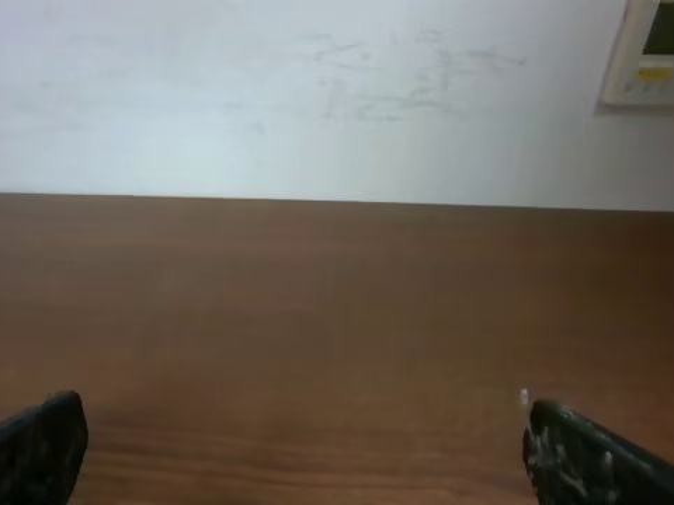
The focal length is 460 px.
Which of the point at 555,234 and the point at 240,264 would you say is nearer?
the point at 240,264

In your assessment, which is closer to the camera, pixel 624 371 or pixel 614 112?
pixel 624 371

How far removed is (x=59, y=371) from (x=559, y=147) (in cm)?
60.6

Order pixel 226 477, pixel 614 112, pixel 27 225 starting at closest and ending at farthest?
1. pixel 226 477
2. pixel 27 225
3. pixel 614 112

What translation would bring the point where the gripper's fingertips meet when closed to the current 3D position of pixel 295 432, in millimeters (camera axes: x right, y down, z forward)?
(-21, 83, 200)

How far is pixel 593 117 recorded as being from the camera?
0.582m

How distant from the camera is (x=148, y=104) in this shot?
564 mm

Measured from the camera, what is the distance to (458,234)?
554 millimetres

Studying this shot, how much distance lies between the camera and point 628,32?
52.9 cm

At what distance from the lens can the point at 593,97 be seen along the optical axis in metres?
0.570

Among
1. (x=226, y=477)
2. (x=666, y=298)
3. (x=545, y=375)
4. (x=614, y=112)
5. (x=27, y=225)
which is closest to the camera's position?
(x=226, y=477)

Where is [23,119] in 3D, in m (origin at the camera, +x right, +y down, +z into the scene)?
(-0.412, -0.175, 0.569)

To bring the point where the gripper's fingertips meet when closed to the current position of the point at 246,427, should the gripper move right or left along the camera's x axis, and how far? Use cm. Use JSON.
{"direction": "left", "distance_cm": 5.4}

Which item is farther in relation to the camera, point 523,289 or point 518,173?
point 518,173

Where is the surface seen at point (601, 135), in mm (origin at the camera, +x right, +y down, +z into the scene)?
(333, -148, 592)

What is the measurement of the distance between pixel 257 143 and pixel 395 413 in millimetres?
401

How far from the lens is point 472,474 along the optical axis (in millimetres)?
277

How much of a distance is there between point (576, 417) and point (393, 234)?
1.531ft

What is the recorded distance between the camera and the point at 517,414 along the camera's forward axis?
12.54 inches

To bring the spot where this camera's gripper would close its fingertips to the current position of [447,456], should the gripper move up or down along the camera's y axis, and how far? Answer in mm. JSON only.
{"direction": "down", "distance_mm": 92}

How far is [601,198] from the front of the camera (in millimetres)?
634

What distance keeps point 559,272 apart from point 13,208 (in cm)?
67.0

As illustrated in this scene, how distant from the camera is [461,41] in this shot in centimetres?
53.7

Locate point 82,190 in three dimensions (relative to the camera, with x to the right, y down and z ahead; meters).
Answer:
(-0.358, -0.088, 0.616)

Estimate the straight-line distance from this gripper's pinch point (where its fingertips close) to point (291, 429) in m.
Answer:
0.219

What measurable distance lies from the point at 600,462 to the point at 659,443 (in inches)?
11.70

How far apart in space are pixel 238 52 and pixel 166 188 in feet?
0.683
